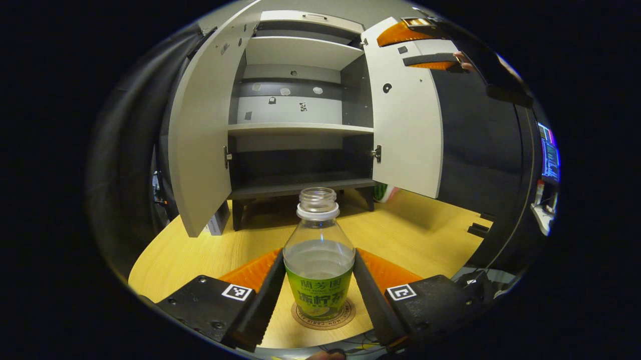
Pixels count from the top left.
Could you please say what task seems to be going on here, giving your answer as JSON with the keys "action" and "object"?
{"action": "grasping or holding", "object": "clear bottle with a green label"}
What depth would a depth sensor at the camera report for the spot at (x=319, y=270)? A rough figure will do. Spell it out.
One hundred seven millimetres
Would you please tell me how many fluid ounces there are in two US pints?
There are 32 US fluid ounces in two US pints.
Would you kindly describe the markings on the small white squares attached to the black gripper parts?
They have black, blocky square patterns that look like fiducial markers.
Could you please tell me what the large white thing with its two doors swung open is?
It is a cabinet with shelves inside.
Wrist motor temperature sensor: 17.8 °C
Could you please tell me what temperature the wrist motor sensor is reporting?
The wrist motor sensor is reporting 17.8 °C.
